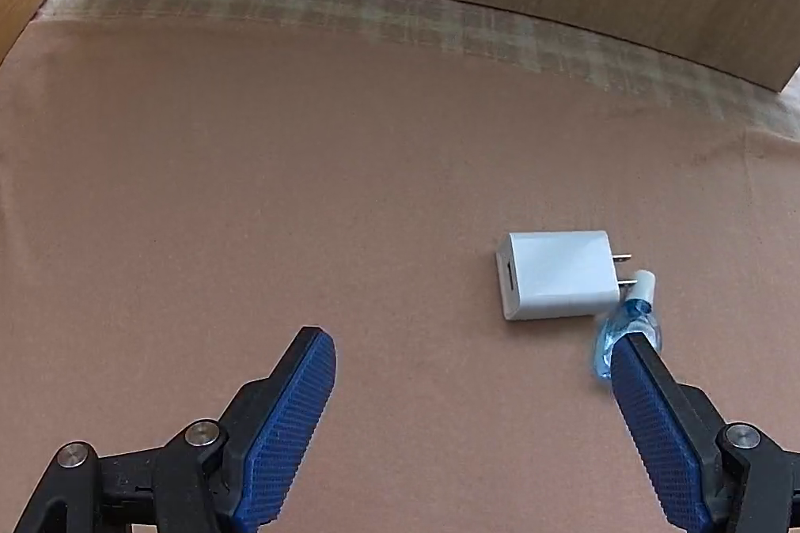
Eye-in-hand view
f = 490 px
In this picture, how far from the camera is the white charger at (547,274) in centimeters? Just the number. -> 19.4
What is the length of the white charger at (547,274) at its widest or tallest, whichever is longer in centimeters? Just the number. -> 5.0
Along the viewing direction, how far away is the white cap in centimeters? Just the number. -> 20.3
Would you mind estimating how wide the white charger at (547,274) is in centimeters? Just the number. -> 3.5
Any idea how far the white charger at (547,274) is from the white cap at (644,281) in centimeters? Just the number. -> 4.6
